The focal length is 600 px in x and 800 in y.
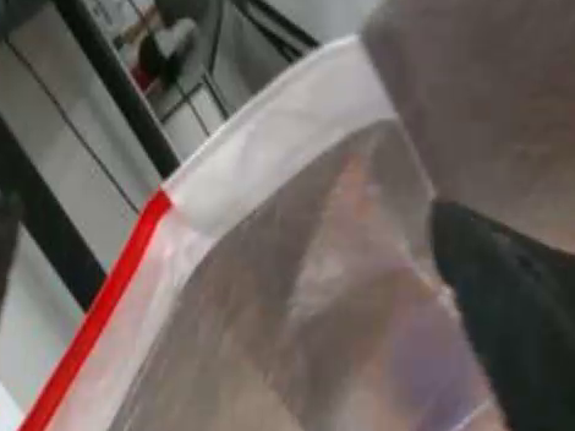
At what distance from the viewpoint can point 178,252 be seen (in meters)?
0.23

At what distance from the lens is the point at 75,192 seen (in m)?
1.02

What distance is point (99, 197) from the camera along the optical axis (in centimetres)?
109.4

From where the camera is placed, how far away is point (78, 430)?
7.56 inches

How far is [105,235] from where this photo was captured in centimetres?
106.8

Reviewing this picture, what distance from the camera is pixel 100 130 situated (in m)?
1.20

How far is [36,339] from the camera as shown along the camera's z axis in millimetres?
817

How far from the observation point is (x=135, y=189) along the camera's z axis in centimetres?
125.7

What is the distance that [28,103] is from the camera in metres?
0.97
